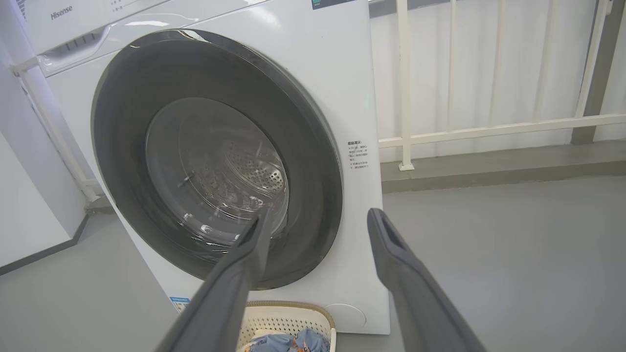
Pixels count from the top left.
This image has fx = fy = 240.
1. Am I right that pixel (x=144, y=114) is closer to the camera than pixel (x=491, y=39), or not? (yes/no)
yes
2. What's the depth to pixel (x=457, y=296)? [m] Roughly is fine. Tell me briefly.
That's 0.65 metres.
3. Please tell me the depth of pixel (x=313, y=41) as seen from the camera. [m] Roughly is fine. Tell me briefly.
It's about 0.33 metres away.
